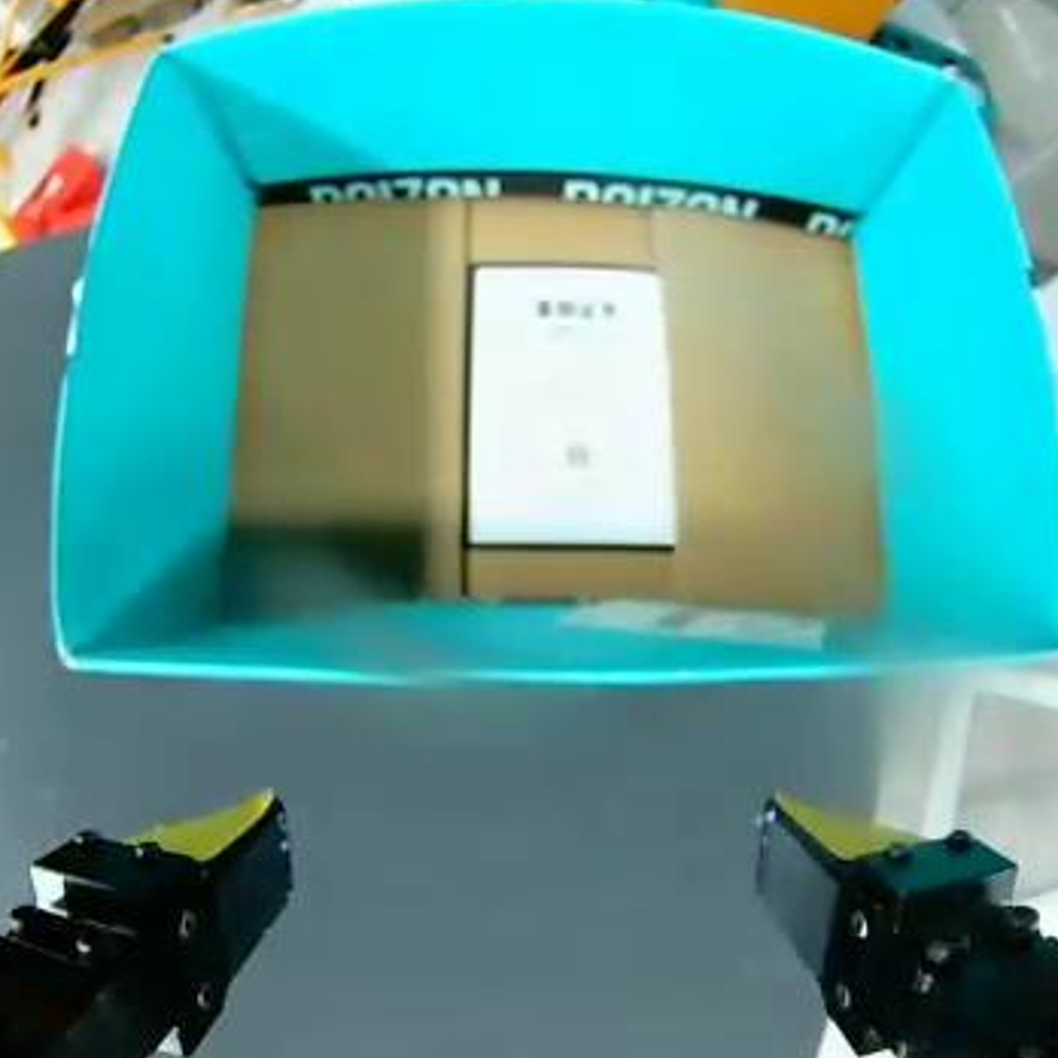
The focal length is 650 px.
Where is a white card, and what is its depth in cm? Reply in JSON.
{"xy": [570, 402], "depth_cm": 34.5}
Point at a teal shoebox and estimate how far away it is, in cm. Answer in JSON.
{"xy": [132, 381], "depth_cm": 23.3}
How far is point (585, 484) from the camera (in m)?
0.346
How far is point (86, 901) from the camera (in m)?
0.064
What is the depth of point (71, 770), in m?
0.345
